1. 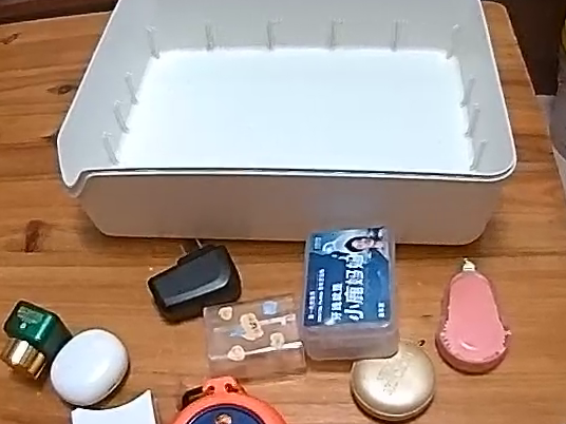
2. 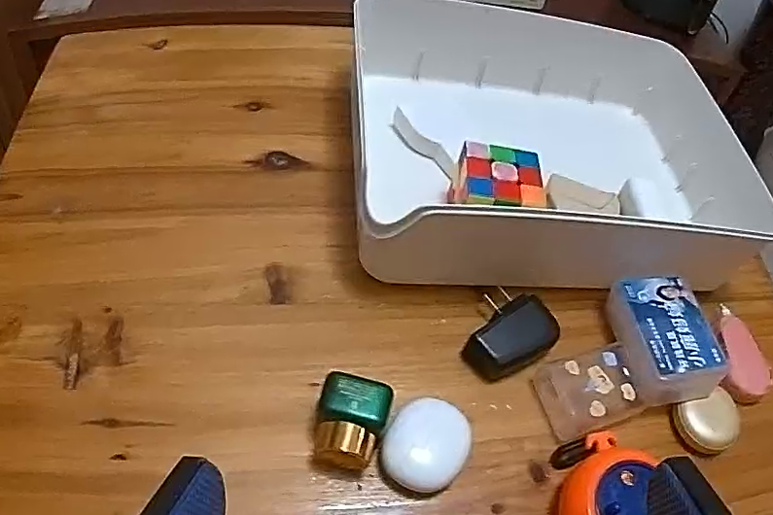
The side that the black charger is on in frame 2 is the right.
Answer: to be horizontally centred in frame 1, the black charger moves right.
